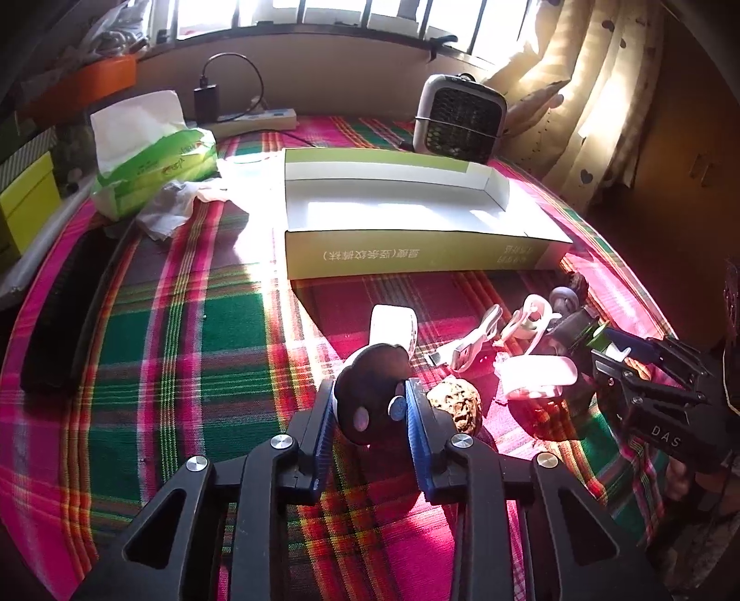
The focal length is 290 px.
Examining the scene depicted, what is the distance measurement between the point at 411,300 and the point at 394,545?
0.447 feet

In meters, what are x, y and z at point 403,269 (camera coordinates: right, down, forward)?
(0.022, -0.030, 0.183)

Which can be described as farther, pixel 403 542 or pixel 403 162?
pixel 403 162

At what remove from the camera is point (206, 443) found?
0.103m

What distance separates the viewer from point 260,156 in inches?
11.31

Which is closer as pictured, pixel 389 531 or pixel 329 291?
pixel 389 531

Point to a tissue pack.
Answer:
(152, 157)

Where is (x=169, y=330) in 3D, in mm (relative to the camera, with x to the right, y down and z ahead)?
(-114, 9, 134)

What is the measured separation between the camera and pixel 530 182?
0.412m

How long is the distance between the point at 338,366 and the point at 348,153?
0.683ft

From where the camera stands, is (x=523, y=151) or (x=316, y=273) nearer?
(x=316, y=273)

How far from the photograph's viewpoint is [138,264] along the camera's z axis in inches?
6.25

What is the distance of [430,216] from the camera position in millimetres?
241

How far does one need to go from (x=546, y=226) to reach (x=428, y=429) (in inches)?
9.60

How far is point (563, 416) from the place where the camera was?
13.6 centimetres

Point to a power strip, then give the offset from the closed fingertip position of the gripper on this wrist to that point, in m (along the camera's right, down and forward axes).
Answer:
(259, 120), offset (-0.172, -0.341, 0.218)

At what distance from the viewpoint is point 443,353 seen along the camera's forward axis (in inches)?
5.78

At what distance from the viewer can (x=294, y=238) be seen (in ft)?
0.470

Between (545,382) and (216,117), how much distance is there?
53.3cm

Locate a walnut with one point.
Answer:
(456, 407)
